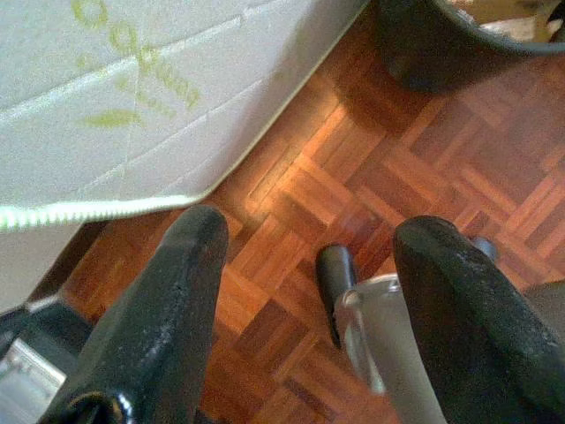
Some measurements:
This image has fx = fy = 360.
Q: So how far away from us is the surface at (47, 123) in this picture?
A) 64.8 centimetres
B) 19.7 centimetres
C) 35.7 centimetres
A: B
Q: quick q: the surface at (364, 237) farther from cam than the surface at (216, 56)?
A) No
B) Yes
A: B
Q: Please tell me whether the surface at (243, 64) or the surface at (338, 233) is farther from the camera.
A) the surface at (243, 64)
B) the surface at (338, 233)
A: B
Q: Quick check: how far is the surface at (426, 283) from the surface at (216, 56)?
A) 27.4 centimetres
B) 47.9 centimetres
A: A
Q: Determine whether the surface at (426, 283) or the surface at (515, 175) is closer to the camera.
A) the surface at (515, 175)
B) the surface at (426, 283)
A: B
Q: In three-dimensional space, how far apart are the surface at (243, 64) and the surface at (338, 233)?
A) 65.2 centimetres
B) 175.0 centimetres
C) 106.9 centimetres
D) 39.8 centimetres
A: D
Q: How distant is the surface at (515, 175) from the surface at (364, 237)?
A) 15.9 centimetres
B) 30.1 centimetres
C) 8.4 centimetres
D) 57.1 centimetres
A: B
